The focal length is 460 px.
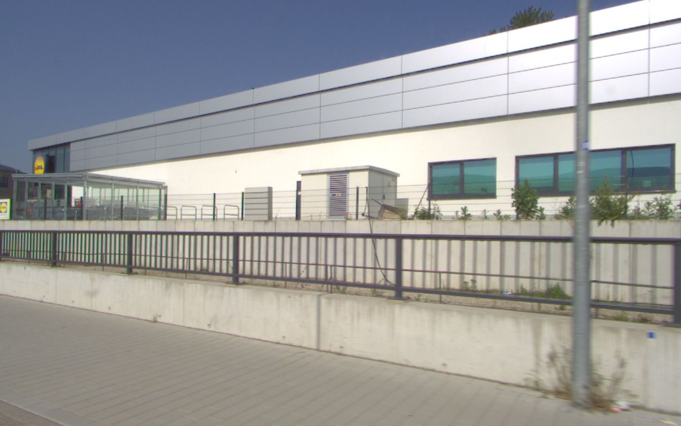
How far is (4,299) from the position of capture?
28.2 feet

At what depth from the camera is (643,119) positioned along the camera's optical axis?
15073mm

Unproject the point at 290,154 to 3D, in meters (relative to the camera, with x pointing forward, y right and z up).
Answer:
(22.78, -2.52, 2.82)

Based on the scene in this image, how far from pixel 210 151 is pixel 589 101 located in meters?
23.9

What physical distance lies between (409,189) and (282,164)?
7.12 m

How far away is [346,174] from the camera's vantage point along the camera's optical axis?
1687 centimetres

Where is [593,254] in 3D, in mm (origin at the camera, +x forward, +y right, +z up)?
(3752, 2033, -325)

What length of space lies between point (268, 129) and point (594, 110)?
20721 mm

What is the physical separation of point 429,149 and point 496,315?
401 inches

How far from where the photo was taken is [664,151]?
14.9m

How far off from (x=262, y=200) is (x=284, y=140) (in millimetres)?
6030

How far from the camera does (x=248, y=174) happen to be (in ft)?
79.7

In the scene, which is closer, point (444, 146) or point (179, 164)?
point (444, 146)

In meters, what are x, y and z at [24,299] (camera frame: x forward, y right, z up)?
(8.72, -6.26, -1.64)

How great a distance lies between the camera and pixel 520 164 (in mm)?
17202

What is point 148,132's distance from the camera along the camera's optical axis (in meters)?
29.0

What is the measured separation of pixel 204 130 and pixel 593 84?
24589 mm

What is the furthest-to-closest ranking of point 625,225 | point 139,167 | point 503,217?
point 139,167 → point 503,217 → point 625,225

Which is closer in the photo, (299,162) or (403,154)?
(403,154)

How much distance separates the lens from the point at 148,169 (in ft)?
95.1

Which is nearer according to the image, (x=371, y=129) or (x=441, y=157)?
(x=441, y=157)

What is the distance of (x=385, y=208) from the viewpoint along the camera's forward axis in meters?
15.4

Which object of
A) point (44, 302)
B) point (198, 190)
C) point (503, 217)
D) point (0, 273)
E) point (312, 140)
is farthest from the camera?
point (198, 190)
